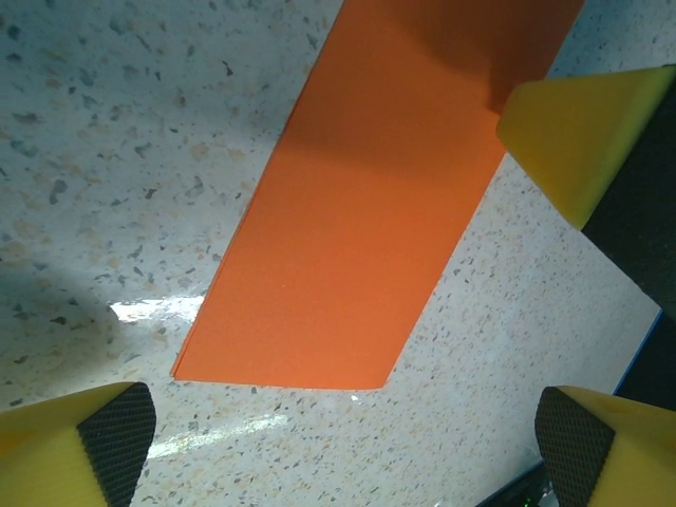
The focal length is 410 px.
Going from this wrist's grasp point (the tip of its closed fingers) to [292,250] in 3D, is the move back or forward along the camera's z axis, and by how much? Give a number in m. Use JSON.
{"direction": "forward", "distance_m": 0.028}

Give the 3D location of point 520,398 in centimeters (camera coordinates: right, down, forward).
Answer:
(13.9, 11.1, 31.1)

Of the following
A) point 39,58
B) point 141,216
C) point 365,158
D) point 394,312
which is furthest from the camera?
point 394,312

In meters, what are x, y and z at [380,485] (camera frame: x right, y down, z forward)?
(0.023, 0.128, 0.224)

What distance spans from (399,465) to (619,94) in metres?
0.211

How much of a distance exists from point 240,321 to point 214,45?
72 mm

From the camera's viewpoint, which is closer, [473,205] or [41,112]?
[41,112]

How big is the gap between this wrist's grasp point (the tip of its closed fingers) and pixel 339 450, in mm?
105

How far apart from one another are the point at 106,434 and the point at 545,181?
0.110 meters

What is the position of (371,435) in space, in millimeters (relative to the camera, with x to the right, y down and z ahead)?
(16, 87, 195)

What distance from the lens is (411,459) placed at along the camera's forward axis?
23.4 centimetres

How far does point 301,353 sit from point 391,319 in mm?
40

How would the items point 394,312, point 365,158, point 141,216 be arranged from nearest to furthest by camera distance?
point 141,216
point 365,158
point 394,312

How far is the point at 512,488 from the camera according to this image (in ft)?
1.308

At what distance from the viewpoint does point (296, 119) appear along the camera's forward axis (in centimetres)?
10.5

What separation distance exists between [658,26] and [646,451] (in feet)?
0.751

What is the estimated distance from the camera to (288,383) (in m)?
0.144

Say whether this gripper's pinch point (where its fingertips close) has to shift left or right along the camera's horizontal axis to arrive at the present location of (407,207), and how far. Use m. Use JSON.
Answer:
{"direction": "right", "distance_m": 0.023}

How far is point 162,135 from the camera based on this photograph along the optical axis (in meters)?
0.087

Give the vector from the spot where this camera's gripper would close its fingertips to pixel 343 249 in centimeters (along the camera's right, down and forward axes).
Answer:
(0.1, -3.5, 3.9)

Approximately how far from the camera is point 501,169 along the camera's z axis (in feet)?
0.558

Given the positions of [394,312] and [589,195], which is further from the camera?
[394,312]

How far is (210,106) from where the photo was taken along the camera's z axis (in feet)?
0.299

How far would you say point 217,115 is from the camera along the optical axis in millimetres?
93

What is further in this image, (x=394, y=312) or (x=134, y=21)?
(x=394, y=312)

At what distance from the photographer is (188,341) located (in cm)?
11.2
